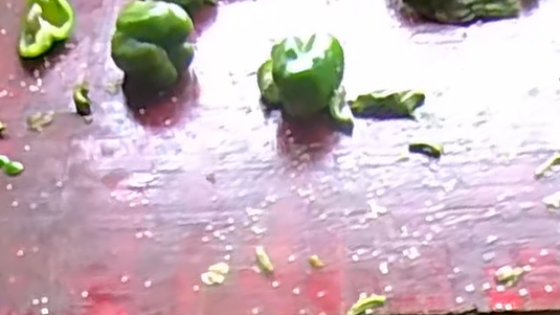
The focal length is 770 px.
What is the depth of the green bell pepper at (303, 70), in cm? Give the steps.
Opposite edges: (309, 35), (309, 116)
Actual size ≈ 7.1 cm
Size in pixels = 116 - 35 = 81 px
Depth = focal length * actual size / size in pixels = 770 * 7.1 / 81 = 67.5 cm
